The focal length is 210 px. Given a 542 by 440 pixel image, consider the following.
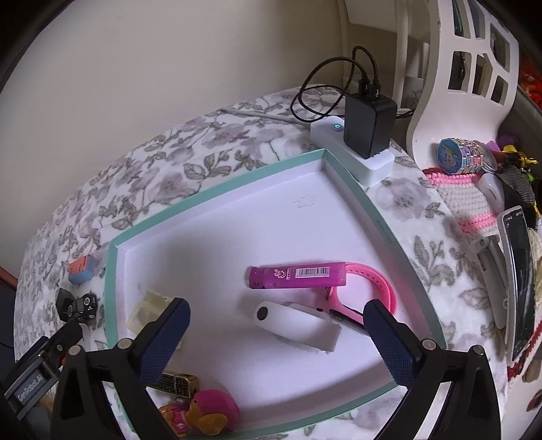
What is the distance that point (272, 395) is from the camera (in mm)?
135

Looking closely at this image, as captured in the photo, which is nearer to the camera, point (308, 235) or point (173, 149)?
point (308, 235)

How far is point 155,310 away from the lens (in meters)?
0.161

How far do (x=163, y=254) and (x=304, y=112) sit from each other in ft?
1.040

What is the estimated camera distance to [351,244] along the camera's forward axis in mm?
188

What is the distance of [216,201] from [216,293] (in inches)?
4.06

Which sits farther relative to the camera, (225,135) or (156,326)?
(225,135)

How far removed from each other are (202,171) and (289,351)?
0.254 meters

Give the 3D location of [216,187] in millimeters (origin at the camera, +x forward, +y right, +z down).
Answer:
(215, -62, -55)

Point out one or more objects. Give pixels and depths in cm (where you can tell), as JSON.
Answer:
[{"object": "pink strap", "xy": [382, 286], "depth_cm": 15.2}, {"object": "phone", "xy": [520, 281]}, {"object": "purple lighter", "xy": [298, 275], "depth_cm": 16.0}, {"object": "black charger", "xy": [369, 123], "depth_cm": 16.2}, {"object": "white power strip", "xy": [369, 169], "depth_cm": 20.0}, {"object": "patterned metal lighter", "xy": [178, 383], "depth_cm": 13.3}]

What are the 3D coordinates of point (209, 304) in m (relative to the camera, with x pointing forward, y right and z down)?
(0.182, -0.061, 0.062)

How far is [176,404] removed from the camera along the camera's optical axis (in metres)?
0.119

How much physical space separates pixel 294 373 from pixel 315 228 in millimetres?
135

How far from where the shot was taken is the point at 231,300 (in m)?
0.181

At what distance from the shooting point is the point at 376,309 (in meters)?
0.090

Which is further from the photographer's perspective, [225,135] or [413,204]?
[225,135]

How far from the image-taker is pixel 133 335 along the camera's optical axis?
0.576ft

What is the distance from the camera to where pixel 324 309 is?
0.538 ft
